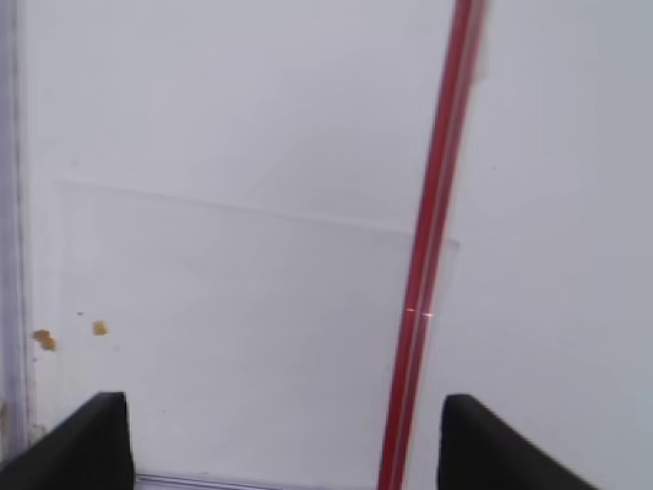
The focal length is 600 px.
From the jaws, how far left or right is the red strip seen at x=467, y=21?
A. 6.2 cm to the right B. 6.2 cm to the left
A.
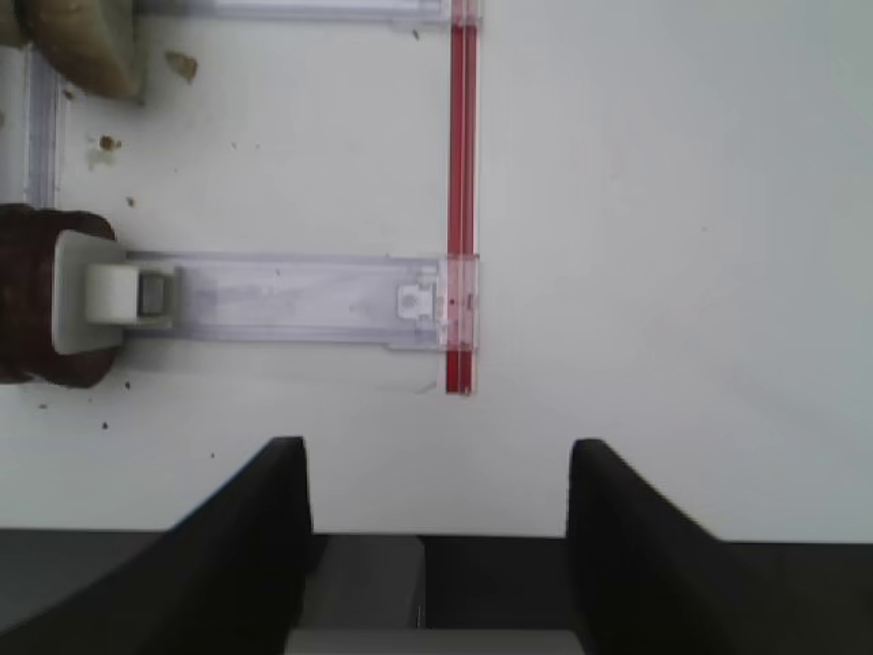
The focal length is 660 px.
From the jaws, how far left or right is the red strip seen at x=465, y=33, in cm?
1.2 cm to the right.
